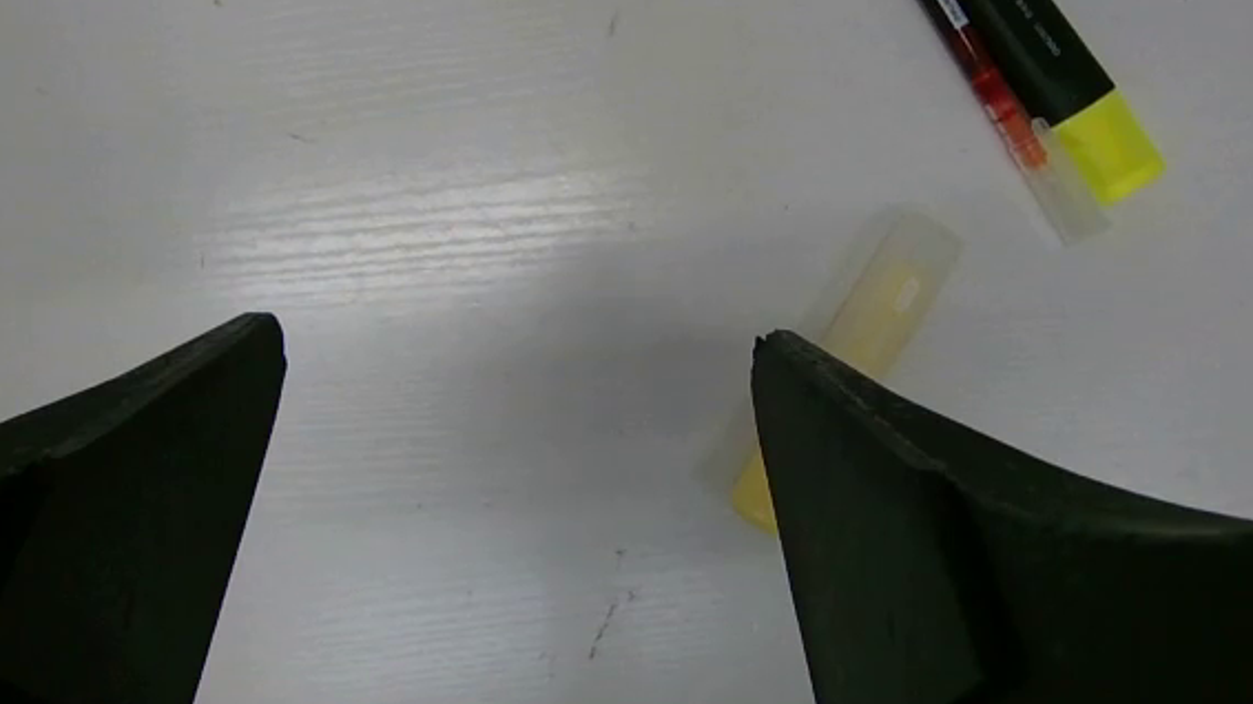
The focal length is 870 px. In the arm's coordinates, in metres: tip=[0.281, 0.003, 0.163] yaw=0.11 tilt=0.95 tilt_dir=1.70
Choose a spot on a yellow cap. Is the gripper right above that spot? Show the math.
Yellow cap: at (1114, 153)
Going straight down, the gripper lands at: (541, 322)
Gap right in the image ≈ 0.189 m
Gap up in the image ≈ 0.058 m
Image right, in the arm's axes = (cos(yaw), sin(yaw)) = (cos(0.11), sin(0.11)) = (0.994, 0.110)
Image up, in the arm's axes = (-sin(yaw), cos(yaw)) = (-0.110, 0.994)
Move = gap right × image right + gap up × image up = 0.189 × (0.994, 0.110) + 0.058 × (-0.110, 0.994) = (0.181, 0.078) m
New position = tip + move = (0.281, 0.003) + (0.181, 0.078) = (0.462, 0.081) m
Length of the move = √(0.181² + 0.078²) = 0.197 m
Lined up (within 0.02 m)? 0.197 ≥ 0.02, so no
